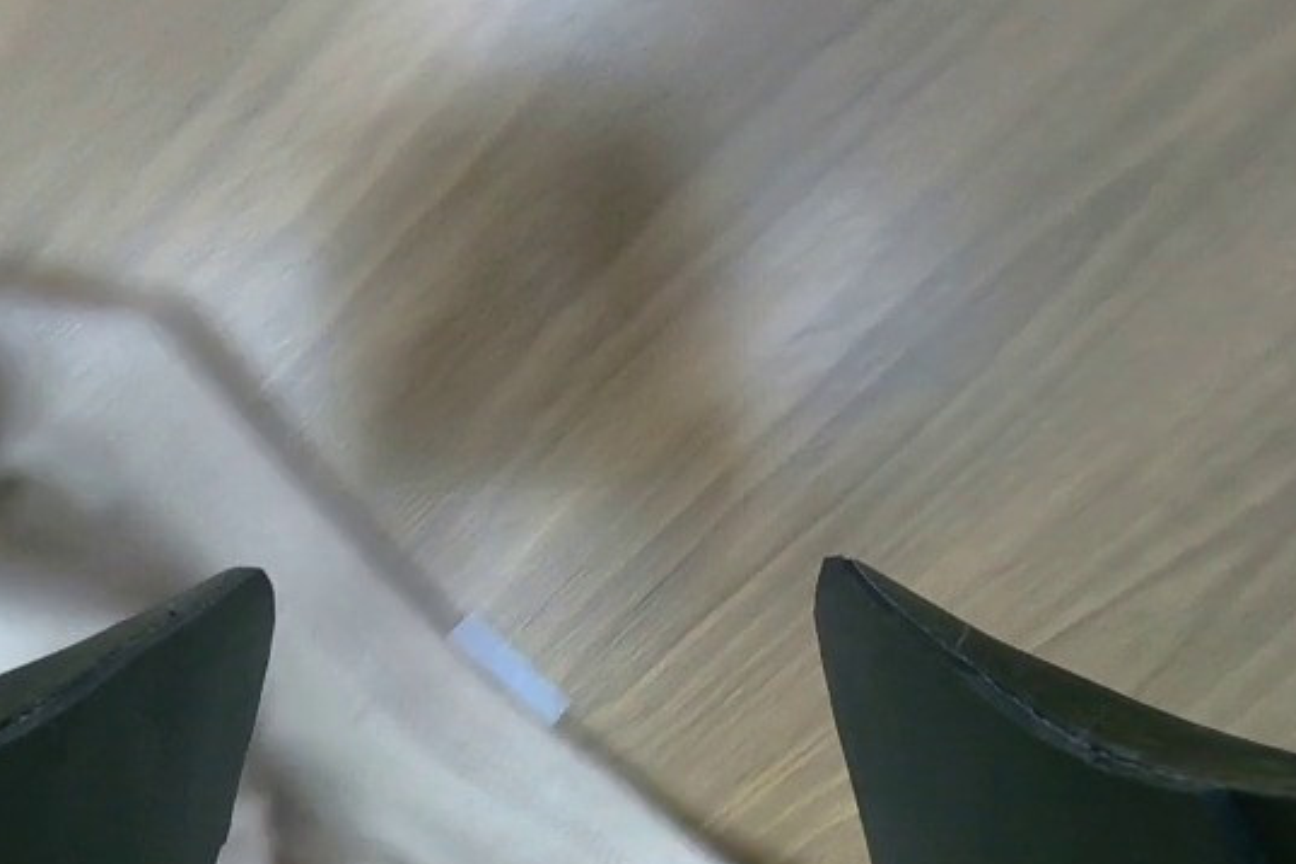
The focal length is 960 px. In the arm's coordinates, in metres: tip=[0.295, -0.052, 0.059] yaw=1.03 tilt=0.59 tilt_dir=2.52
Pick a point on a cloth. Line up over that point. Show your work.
Cloth: pixel (25, 466)
Where the gripper would land: (537, 509)
Offset right in the image ≈ -0.094 m
Offset up in the image ≈ 0.011 m
Image right, in the arm's axes = (cos(yaw), sin(yaw)) = (cos(1.03), sin(1.03)) = (0.515, 0.857)
Image up, in the arm's axes = (-sin(yaw), cos(yaw)) = (-0.857, 0.515)
Move = offset right × image right + offset up × image up = -0.094 × (0.515, 0.857) + 0.011 × (-0.857, 0.515) = (-0.058, -0.075) m
New position = tip + move = (0.295, -0.052) + (-0.058, -0.075) = (0.237, -0.127) m
Distance to move = √((-0.058)² + (-0.075)²) = 0.095 m
Lined up before the move (within 0.02 m)? 0.095 ≥ 0.02, so no
